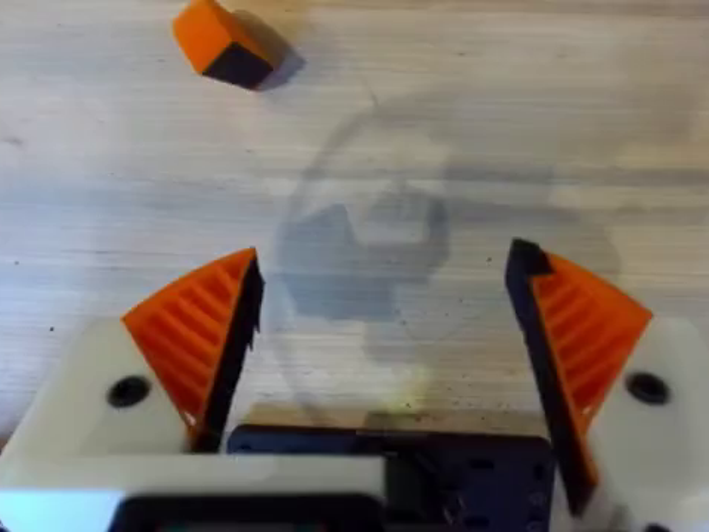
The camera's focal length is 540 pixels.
I'd like to know the distance between the spot at pixel (x=364, y=111) and the spot at pixel (x=343, y=37). I need it in cm.
4.1

Length of the straight line joining the spot at pixel (x=179, y=426) and the spot at pixel (x=619, y=444) in cm?
8.6

What is the Euclidean distance between the spot at pixel (x=148, y=458) and the spot at pixel (x=370, y=386) in cm?
24.4

Judge whether the spot at pixel (x=364, y=111) lies more than 10 centimetres away from the camera.
yep

Does the spot at pixel (x=179, y=426) appear closer to the camera than the spot at pixel (x=370, y=386) in this picture?
yep

Tell me the distance from the camera to the spot at pixel (x=619, y=444). I need it in cm.
9.8

